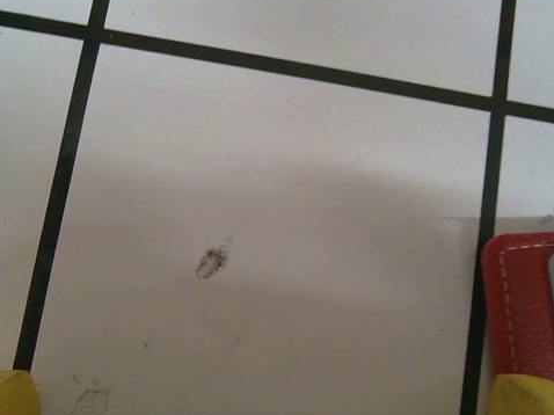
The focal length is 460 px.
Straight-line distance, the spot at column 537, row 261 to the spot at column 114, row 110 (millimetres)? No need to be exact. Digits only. 104
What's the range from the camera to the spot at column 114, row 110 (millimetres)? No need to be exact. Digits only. 106
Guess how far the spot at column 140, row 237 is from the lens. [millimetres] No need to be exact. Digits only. 102
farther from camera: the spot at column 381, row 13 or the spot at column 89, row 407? spot at column 381, row 13
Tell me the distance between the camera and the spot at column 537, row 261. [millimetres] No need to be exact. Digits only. 107
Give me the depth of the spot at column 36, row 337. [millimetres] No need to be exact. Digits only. 97
